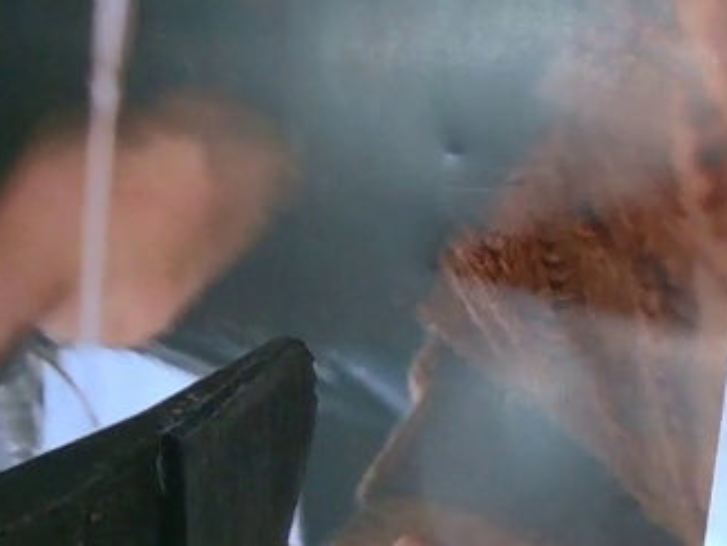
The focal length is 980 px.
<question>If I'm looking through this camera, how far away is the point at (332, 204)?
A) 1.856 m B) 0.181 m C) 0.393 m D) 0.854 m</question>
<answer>B</answer>
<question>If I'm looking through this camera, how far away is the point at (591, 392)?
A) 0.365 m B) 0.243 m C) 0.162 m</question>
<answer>C</answer>
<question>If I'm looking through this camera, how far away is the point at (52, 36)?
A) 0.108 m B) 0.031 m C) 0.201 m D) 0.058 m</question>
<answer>C</answer>
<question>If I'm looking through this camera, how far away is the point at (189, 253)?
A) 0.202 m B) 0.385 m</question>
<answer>A</answer>
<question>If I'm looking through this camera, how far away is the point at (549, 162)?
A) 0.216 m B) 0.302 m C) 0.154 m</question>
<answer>C</answer>
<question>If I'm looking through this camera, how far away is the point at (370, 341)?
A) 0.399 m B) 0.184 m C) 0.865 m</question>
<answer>B</answer>
